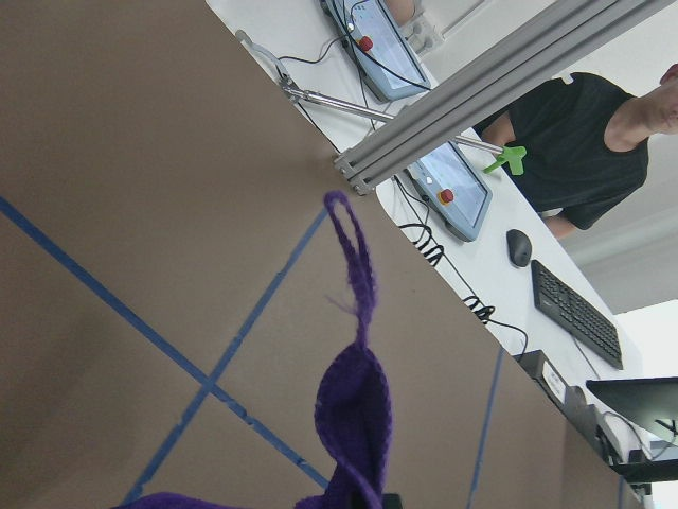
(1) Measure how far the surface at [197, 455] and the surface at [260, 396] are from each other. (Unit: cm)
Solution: 8.7 cm.
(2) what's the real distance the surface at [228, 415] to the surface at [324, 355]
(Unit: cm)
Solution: 14.5 cm.
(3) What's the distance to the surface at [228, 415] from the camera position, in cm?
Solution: 48.2 cm.
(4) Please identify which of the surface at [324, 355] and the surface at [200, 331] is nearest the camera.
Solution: The surface at [200, 331].
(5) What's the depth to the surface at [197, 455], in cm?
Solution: 44.9 cm.
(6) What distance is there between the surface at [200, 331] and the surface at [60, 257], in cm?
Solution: 14.3 cm.
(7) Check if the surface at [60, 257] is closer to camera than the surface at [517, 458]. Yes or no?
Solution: Yes.
